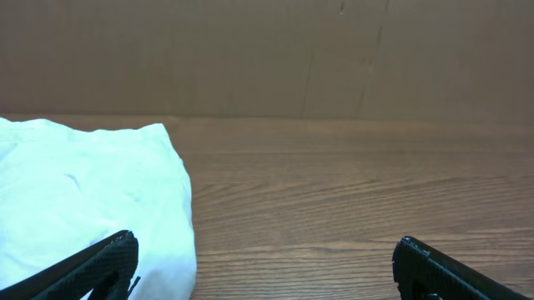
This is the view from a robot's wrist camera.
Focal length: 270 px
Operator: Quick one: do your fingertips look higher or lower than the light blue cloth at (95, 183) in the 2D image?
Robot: The fingertips are lower in the 2D image.
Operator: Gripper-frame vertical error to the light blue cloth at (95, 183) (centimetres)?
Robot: The up/down move of the end effector in its own frame that lines it up with the light blue cloth at (95, 183) is 7.1 centimeters down.
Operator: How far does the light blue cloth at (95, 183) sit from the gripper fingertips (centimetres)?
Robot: The light blue cloth at (95, 183) is 23.4 centimeters away.
